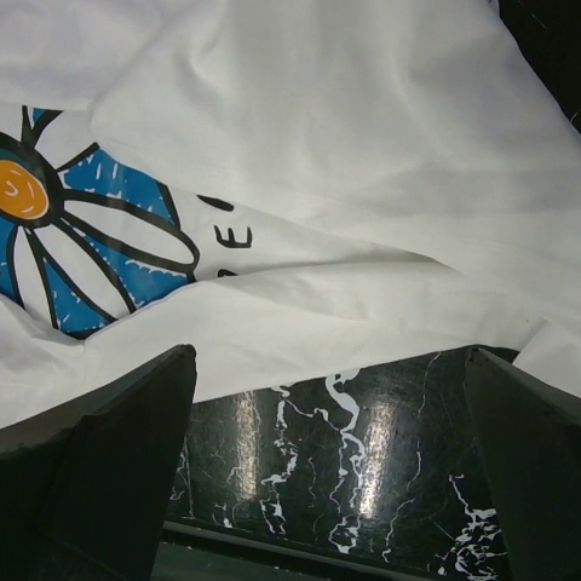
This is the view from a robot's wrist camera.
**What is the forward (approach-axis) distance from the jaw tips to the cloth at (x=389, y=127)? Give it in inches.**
Roughly 4.8 in ahead of the tips.

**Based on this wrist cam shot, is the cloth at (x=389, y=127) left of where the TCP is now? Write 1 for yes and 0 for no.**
0

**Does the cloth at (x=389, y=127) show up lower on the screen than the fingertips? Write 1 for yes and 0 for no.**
0.

